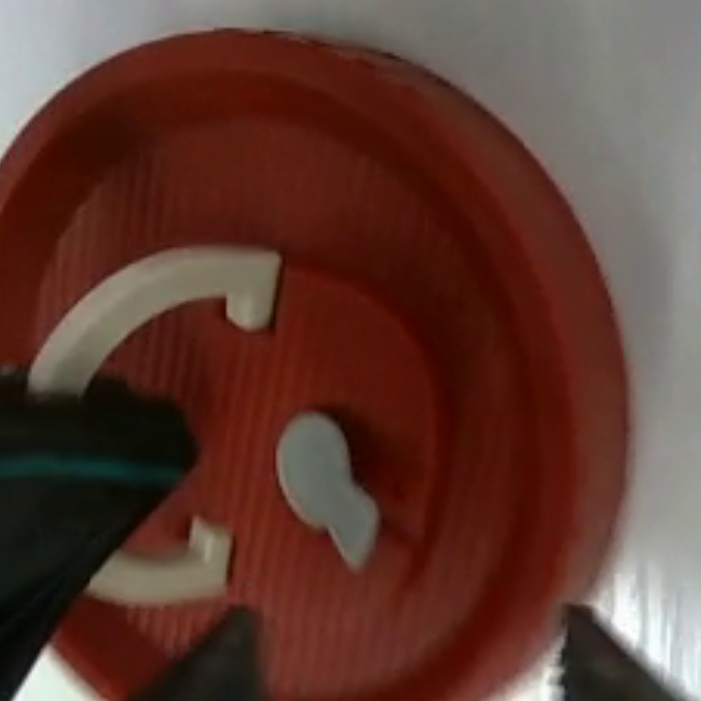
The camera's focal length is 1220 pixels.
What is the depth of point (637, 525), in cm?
17.7
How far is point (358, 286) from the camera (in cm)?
17.3
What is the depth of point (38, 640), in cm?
16.3
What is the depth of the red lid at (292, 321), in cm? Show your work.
Actual size ~ 10.9 cm
Edge pixels: (100, 65), (542, 653)
Apparent size = sqrt((542 - 100)**2 + (653 - 65)**2) = 736 px
Distance = focal length * actual size / apparent size = 1220 * 10.9 / 736 = 18.1 cm
